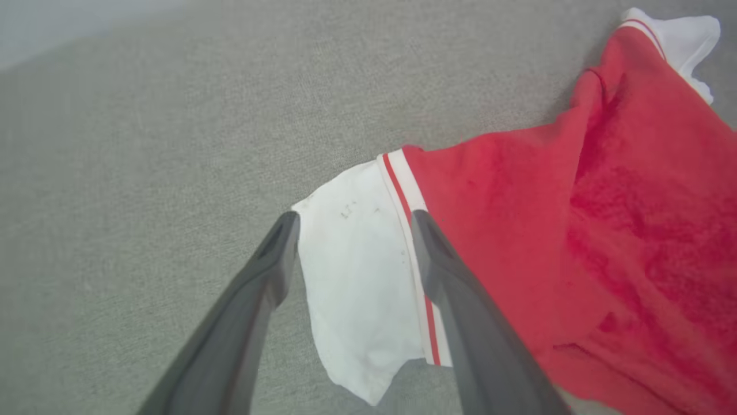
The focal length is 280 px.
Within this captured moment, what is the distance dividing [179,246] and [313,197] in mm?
101

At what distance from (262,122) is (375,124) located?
9.0 cm

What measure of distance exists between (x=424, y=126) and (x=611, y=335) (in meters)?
0.192

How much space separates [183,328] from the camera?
0.178 metres

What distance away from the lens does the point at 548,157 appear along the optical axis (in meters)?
0.179

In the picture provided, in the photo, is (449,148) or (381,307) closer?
(381,307)

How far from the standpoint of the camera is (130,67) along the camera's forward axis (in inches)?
9.85

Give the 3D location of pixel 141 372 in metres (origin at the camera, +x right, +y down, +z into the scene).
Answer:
(-0.145, 0.112, 0.171)

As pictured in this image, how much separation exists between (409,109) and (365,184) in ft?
0.271

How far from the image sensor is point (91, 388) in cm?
16.8

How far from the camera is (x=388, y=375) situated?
0.170 m

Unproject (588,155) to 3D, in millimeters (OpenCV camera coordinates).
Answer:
(163, -32, 203)

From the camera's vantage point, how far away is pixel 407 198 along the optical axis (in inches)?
6.92

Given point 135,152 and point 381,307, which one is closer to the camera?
point 381,307

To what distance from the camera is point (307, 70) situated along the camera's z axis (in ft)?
0.787

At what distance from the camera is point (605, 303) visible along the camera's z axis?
0.181m

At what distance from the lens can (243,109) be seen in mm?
227

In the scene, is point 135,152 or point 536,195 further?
point 135,152

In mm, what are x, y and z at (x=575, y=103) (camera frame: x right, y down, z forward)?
(153, -71, 202)

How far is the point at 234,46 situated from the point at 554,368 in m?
0.357

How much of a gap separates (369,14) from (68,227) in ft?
1.008
